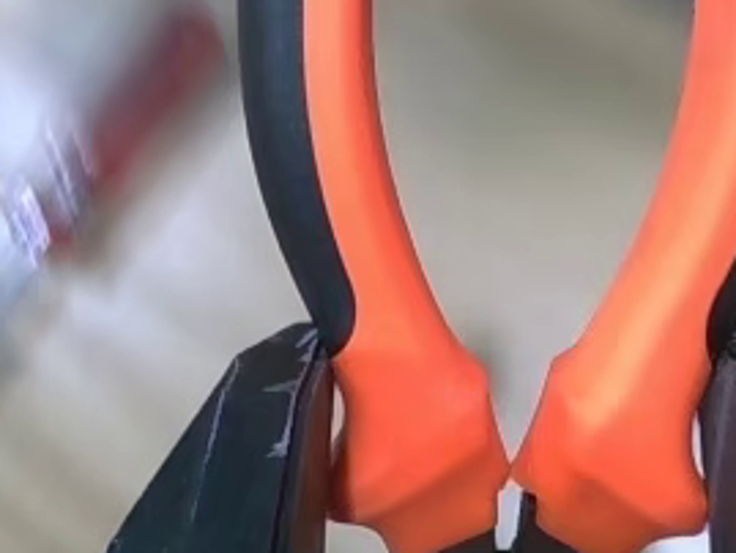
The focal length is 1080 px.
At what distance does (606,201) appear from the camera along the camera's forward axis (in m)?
0.28

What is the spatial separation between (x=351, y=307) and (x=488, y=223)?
180mm

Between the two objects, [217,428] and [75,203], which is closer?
[217,428]

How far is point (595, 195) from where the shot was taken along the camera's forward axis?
28.4cm

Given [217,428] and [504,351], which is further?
[504,351]

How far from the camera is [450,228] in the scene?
289 millimetres

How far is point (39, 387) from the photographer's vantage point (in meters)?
0.30

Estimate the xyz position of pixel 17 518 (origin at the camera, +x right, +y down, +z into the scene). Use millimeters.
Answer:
(-92, 64, 284)

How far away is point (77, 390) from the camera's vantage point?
29.5 centimetres

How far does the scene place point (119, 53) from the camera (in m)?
0.34

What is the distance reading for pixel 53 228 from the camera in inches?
12.50

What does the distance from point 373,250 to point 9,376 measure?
0.22 metres

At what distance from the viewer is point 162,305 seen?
30.0 centimetres

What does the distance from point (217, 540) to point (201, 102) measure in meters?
0.25

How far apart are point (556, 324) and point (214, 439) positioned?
184 mm

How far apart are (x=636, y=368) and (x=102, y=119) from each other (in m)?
0.25

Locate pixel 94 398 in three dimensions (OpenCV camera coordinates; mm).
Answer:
(-74, 33, 293)

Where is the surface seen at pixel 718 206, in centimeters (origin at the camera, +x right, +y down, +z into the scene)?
(3.5, -0.7, 10.6)

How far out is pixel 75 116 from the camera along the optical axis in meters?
0.33
